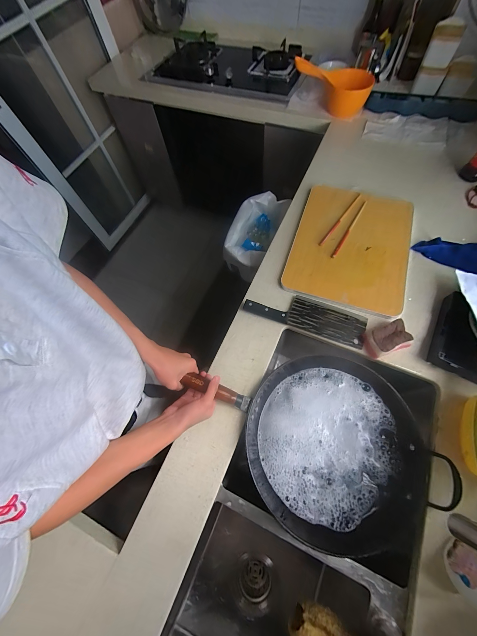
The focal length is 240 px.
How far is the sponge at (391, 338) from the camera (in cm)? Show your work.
Edges: (365, 351), (410, 333)
Real span parallel to the image plane ≈ 11.0 cm
Apparent span = √((410 − 365)² + (351 − 333)²) = 48 px
Depth = focal length × real span / apparent span = 240 × 11.0 / 48 = 55.0 cm
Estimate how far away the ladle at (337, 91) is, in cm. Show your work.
Edges: (295, 64), (375, 80)
Real span parallel to the image plane ≈ 30.7 cm
Apparent span = √((375 − 295)² + (80 − 64)²) = 82 px
Depth = focal length × real span / apparent span = 240 × 30.7 / 82 = 89.9 cm
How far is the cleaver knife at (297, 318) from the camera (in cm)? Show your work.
Edges: (245, 300), (363, 338)
Real span parallel to the image plane ≈ 30.6 cm
Apparent span = √((363 − 245)² + (338 − 300)²) = 124 px
Depth = focal length × real span / apparent span = 240 × 30.6 / 124 = 59.2 cm
